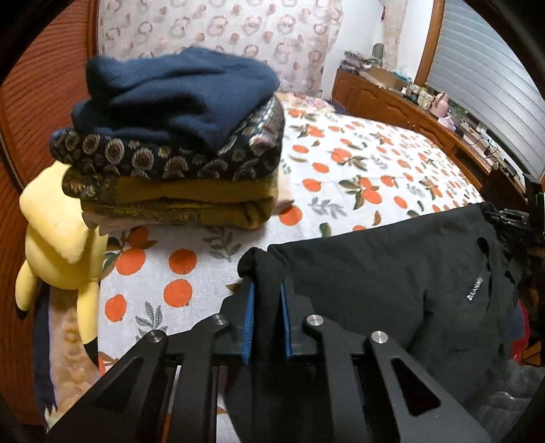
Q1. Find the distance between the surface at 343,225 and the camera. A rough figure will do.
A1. Roughly 17 centimetres from the viewpoint.

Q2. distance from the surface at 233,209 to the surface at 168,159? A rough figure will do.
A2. ~5 centimetres

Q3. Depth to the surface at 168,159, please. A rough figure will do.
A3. Its depth is about 11 centimetres.

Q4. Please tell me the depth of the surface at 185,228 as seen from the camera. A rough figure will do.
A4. The depth is 15 centimetres.

